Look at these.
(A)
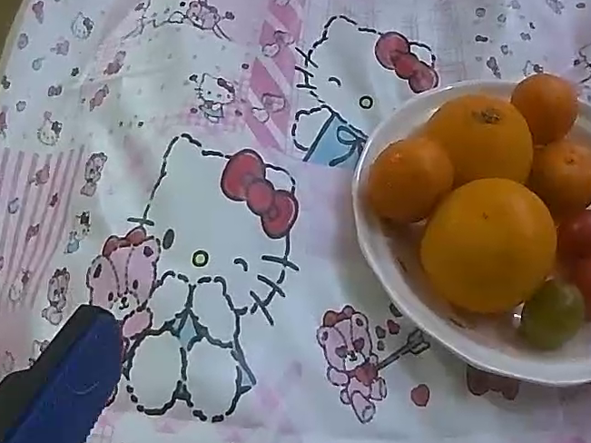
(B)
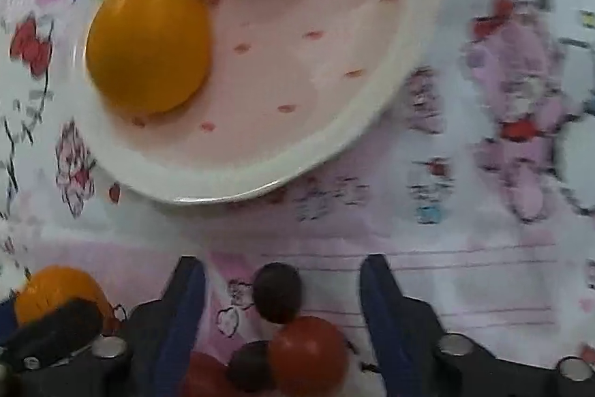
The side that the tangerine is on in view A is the right.
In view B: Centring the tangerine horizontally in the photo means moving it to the right.
